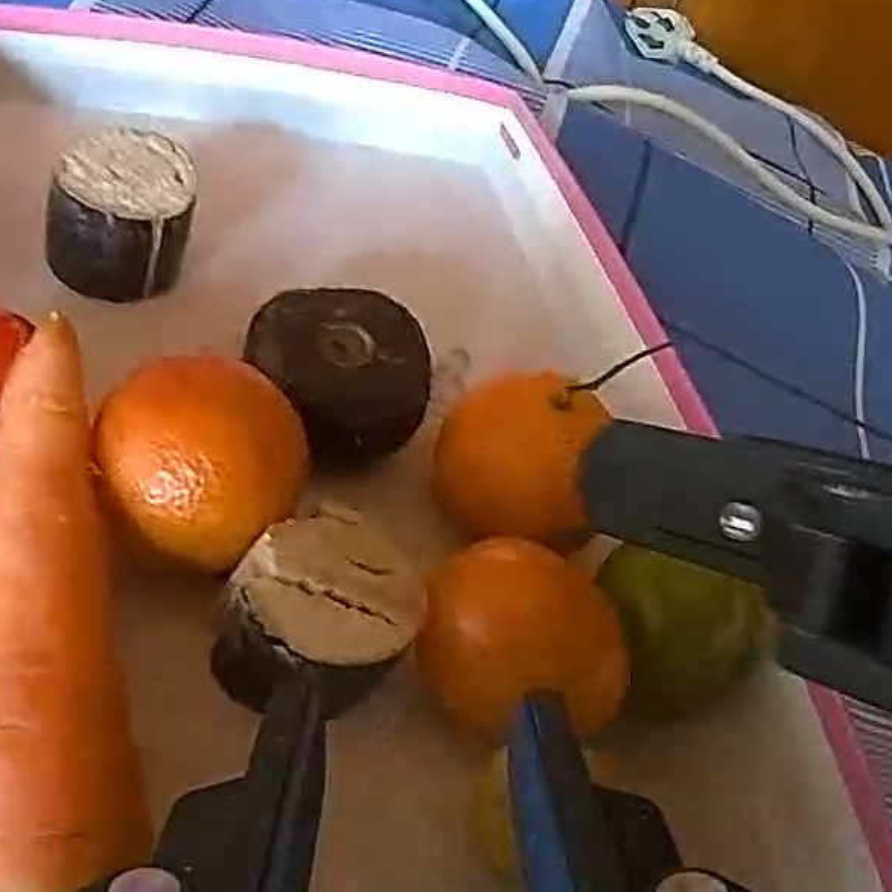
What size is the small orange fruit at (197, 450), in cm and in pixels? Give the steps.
Actual size: about 3.4 cm
Endpoints: (129, 376), (267, 526)
Size in pixels = sqrt((267 - 129)^2 + (526 - 376)^2) = 204 px
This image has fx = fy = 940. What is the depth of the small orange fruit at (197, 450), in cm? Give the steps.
Distance from the camera = focal length * actual size / size in pixels = 940 * 3.4 / 204 = 15.7 cm
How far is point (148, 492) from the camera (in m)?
0.14
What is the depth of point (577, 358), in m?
0.24
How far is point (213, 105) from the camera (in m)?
0.27
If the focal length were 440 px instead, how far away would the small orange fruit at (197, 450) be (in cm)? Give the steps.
Distance from the camera = focal length * actual size / size in pixels = 440 * 3.4 / 204 = 7.3 cm
